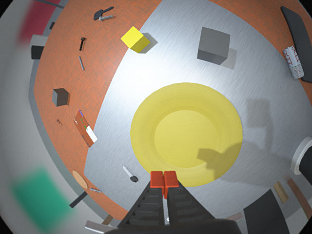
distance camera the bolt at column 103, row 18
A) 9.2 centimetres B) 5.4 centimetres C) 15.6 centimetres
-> C
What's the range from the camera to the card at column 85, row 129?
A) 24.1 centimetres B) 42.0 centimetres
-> A
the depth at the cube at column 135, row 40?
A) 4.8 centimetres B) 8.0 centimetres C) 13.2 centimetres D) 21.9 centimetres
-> C
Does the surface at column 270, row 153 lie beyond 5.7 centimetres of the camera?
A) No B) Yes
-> B
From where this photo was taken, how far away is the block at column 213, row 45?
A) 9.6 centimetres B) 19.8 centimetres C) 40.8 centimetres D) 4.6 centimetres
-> A
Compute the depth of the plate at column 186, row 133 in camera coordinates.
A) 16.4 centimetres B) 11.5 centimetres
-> A
